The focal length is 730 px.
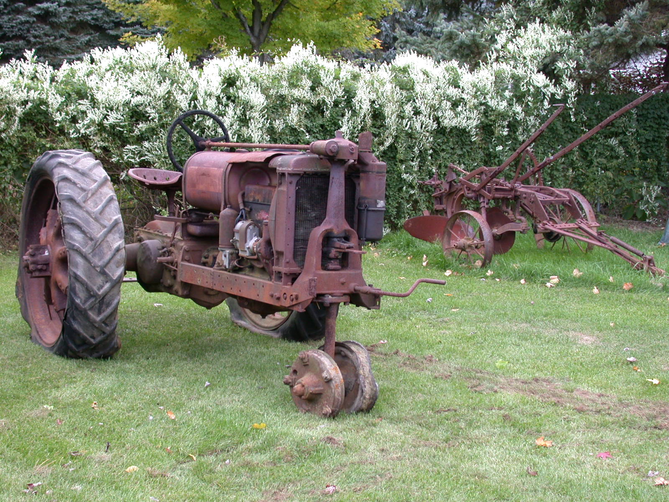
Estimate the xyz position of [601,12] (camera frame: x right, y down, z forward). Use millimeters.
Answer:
(4925, -4408, 13516)

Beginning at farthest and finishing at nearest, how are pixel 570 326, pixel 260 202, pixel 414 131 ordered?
pixel 414 131
pixel 570 326
pixel 260 202

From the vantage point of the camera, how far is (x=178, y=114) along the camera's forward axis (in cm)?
979

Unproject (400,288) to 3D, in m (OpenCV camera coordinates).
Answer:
(0.73, 0.41, 8.06)

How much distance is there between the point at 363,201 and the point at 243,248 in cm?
85

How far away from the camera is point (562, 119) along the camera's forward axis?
517 inches

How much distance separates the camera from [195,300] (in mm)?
5543

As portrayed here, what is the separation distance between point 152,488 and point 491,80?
10.2 meters

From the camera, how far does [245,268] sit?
4918 mm

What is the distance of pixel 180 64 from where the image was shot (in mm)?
10148

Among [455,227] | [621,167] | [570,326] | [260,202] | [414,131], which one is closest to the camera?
[260,202]

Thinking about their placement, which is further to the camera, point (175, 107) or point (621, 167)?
point (621, 167)

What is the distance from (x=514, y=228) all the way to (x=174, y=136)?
182 inches

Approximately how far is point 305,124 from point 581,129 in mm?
5596

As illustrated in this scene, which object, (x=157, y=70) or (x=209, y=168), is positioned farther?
(x=157, y=70)

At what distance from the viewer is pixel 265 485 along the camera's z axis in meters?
3.35

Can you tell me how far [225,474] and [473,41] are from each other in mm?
13190

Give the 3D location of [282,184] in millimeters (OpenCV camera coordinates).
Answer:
(-305, -394, 4324)

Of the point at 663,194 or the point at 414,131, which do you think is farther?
the point at 663,194

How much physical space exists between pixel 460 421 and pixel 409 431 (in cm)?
37

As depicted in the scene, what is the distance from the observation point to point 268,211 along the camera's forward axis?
474 centimetres

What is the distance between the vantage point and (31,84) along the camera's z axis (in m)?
9.20

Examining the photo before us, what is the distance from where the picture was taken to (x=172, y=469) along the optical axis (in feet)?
11.4
